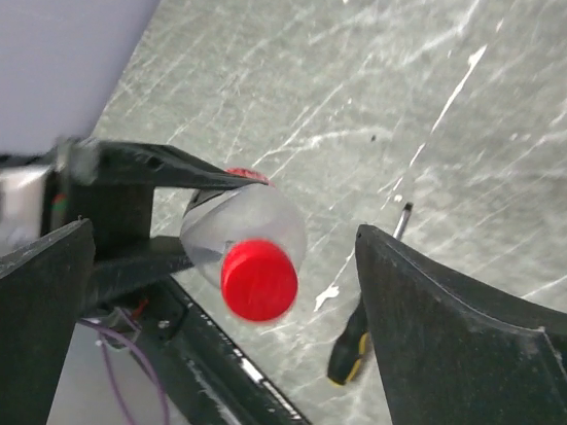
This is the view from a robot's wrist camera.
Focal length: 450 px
> Are my finger tips less than 0.8 in off from the red cap @ (258,279)?
Nope
